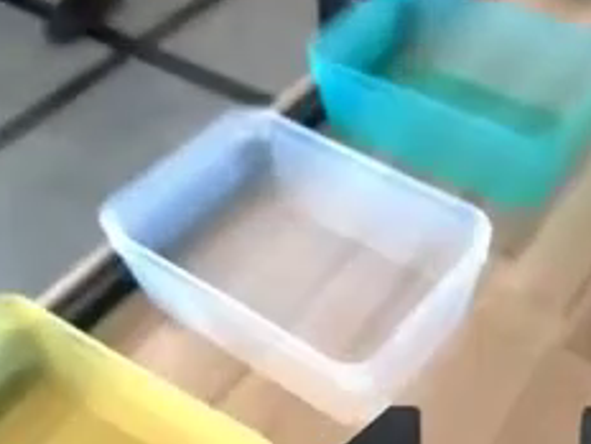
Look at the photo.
In camera coordinates, the surface at (340, 88) has a depth of 56 cm.
With the surface at (482, 34) set to zero depth, the surface at (523, 3) sits at 10 cm.
The range from the camera to the surface at (482, 164) is 52 cm.
The surface at (431, 113) is at a depth of 52 cm.
The distance from the camera to the surface at (291, 417) is 43 cm.
The distance between the lens and the surface at (561, 236) is 50 cm.
